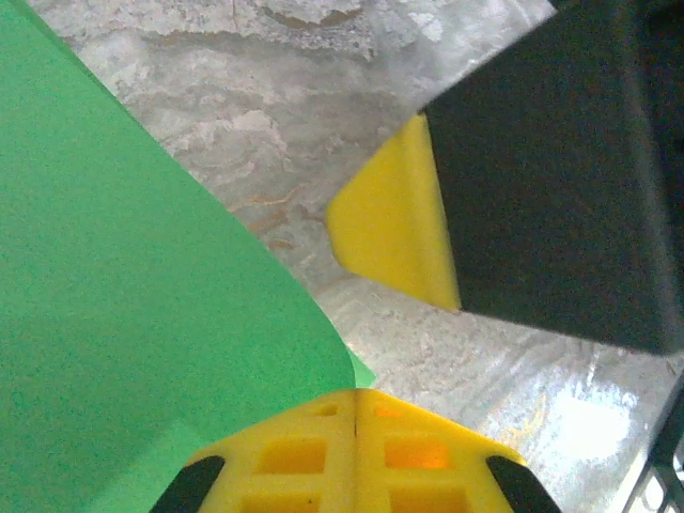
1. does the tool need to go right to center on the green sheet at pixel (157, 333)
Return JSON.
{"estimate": false}
